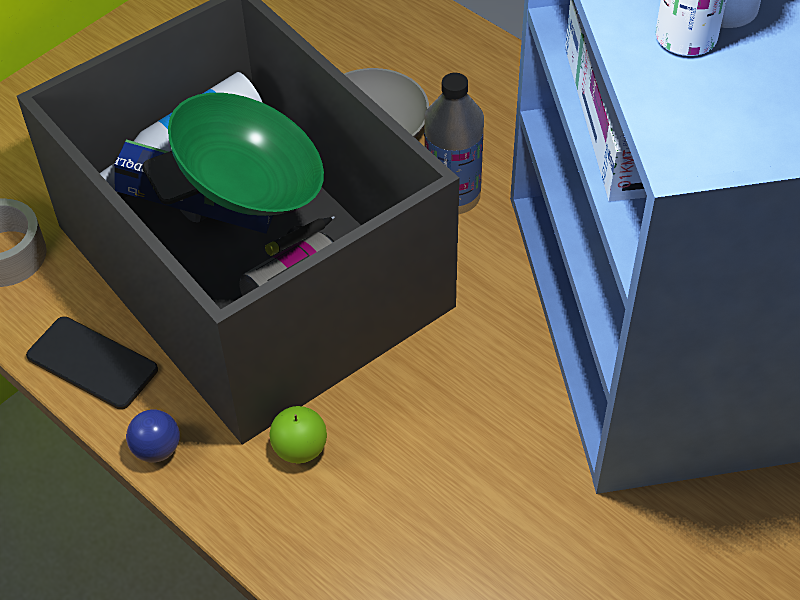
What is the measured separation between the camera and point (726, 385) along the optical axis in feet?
4.241

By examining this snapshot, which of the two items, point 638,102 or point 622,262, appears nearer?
point 638,102

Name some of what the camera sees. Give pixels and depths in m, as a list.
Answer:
- phone (92, 362): 1.525 m
- marker (297, 235): 1.527 m

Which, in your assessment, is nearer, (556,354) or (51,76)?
(556,354)

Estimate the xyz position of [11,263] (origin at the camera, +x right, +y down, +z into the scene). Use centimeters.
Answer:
(-45.3, -4.3, 157.8)

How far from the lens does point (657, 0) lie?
3.925 ft

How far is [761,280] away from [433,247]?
40.3 cm

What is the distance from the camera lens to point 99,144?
1597 mm

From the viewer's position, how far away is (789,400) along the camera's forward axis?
4.380 feet

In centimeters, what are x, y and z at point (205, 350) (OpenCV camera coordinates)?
(-19.9, 5.2, 138.2)

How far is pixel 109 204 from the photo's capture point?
1395 millimetres

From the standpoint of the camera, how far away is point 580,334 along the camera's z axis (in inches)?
60.19

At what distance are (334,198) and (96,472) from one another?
78.7 centimetres

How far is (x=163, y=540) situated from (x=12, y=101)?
737 mm

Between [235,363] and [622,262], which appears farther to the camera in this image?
[235,363]

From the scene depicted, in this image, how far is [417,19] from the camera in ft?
6.177

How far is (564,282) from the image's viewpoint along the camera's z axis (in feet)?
5.166

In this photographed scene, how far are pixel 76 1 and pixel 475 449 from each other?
919 millimetres
